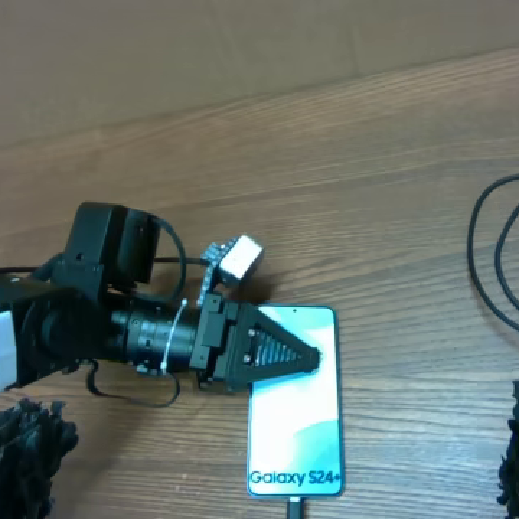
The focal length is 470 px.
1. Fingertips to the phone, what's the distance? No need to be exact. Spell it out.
three hundred sixteen millimetres
